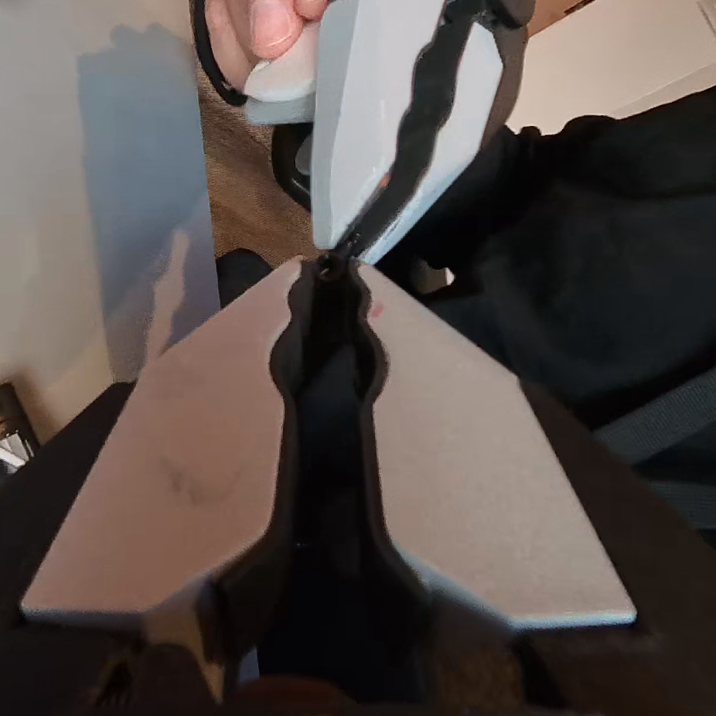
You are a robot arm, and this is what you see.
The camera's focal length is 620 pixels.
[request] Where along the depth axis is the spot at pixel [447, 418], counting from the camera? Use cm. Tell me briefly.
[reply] That's 9.0 cm.
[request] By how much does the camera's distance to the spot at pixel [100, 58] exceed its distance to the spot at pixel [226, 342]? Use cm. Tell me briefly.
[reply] About 11.7 cm.
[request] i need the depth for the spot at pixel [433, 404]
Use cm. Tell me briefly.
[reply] Roughly 9.3 cm from the viewpoint.
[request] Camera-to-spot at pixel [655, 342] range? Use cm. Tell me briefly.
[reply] Its depth is about 25.3 cm.
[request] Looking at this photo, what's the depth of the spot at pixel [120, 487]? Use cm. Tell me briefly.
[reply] Its depth is about 7.8 cm.
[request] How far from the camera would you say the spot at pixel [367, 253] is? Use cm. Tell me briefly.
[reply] Roughly 15.4 cm.
